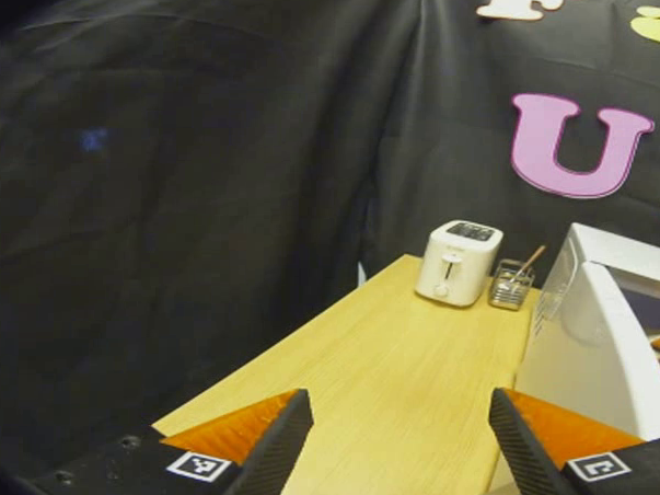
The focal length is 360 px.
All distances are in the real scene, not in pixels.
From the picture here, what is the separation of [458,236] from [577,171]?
33.7 centimetres

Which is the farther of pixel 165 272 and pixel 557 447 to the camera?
pixel 165 272

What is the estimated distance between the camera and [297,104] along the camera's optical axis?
605 mm

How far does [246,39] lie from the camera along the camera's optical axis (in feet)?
1.53

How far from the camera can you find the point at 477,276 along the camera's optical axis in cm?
60.1

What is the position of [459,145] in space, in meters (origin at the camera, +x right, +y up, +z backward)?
(0.296, 0.282, -0.758)

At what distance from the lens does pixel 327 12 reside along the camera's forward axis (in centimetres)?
54.5

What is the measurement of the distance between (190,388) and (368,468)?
0.46 metres

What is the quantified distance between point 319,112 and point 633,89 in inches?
27.49

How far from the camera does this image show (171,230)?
1.684 ft

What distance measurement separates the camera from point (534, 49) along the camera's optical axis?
0.59 meters

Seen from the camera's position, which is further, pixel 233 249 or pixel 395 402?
pixel 233 249

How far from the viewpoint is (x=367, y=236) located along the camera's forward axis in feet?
3.10

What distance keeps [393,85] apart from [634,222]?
68.6 centimetres

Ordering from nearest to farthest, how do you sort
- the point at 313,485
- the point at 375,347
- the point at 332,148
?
the point at 313,485, the point at 375,347, the point at 332,148

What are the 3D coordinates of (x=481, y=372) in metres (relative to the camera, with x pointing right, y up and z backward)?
(0.225, -0.220, -0.467)

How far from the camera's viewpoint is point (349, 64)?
0.67 m
